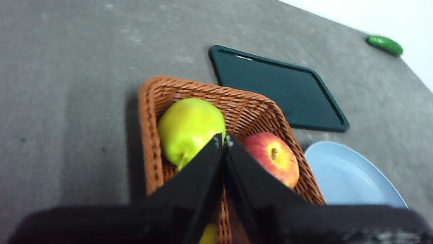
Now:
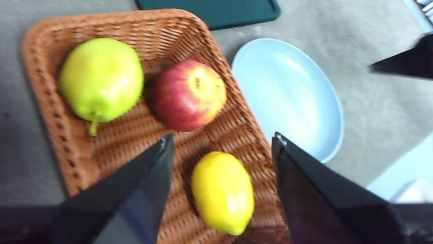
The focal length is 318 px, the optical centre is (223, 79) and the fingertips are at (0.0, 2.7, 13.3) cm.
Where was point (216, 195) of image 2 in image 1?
out of view
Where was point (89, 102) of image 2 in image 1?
[181, 142]
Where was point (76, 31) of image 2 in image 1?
[178, 92]
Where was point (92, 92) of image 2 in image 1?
[186, 134]
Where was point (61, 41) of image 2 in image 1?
[165, 97]
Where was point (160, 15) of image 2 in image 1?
[244, 95]
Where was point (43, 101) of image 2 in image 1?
[146, 133]
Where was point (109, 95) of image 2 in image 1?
[198, 141]
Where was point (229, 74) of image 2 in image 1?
[301, 158]
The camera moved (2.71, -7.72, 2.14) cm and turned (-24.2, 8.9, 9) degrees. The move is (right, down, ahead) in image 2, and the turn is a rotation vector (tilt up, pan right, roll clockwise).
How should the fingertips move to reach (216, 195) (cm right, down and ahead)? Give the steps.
Match in image 1: out of view, so can't triangulate
Depth ≈ 29.6 cm
Right of the camera = (x − centre x) × depth / focal length = (216 − 223) × 29.6 / 318 = -0.7 cm
Down from the camera = (y − centre y) × depth / focal length = (195 − 79) × 29.6 / 318 = 10.8 cm
Offset = (right, down, depth) − fingertips = (-0.7, 10.8, 29.6) − (0.0, 2.7, 13.3) = (-0.7, 8.1, 16.3) cm
If I closed now, would that point be between the fingertips? no
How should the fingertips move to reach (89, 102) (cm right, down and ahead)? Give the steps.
Match in image 1: (181, 142)
Lens distortion: small
Without the rotation = (181, 142) rotated by (24.2, -8.9, -9) degrees = (129, 16)
Disparity in y = 16 − 102 = -86 px
Pixels from centre = 16 − 79 = -63 px
Depth = (focal length × move down − pixels from centre × move ahead) / disparity = (318 × (-7.72) − (-63) × 2.14) / (-86) = (-2454.96 − (-134.82)) / (-86) = -2320.14 / (-86) = 27.0 cm
Right of the camera = (x − centre x) × depth / focal length = (89 − 223) × 27.0 / 318 = -11.4 cm
Down from the camera = (y − centre y) × depth / focal length = (102 − 79) × 27.0 / 318 = 2.0 cm
Offset = (right, down, depth) − fingertips = (-11.4, 2.0, 27.0) − (0.0, 2.7, 13.3) = (-11.4, -0.7, 13.7) cm
If I closed now, would that point be between the fingertips? no
